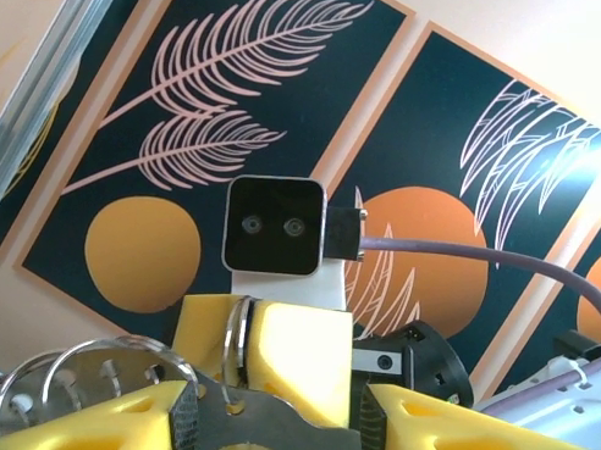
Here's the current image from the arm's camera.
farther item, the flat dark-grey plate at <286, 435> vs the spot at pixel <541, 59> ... the spot at pixel <541, 59>
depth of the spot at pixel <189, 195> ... 0.710m
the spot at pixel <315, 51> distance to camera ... 0.701m
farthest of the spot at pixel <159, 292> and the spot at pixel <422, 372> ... the spot at pixel <159, 292>
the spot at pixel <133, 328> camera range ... 0.714m
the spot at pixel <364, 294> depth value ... 0.714m
